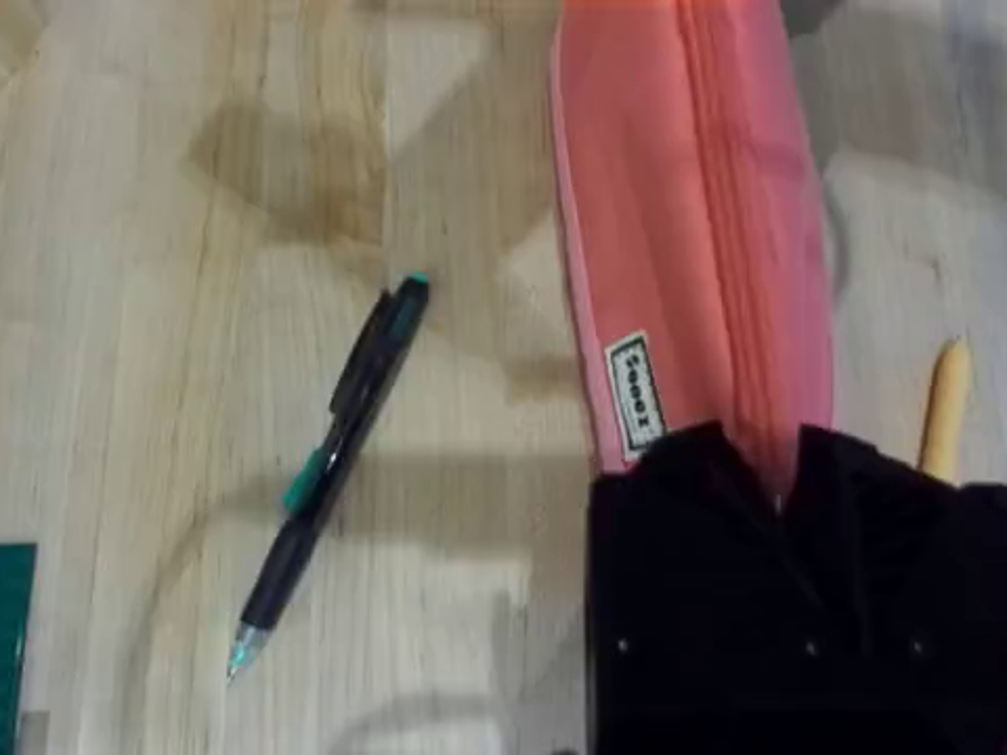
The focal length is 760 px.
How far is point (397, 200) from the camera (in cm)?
28.7
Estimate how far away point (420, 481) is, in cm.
26.6
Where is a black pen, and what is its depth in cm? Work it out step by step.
Pixel: (328, 472)
Edge pixels: (226, 674), (416, 274)
Apparent span = √((416 - 226)² + (674 - 274)²) = 443 px
Real span ≈ 14.7 cm
Distance from the camera = focal length · real span / apparent span = 760 · 14.7 / 443 = 25.2 cm
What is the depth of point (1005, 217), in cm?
30.1
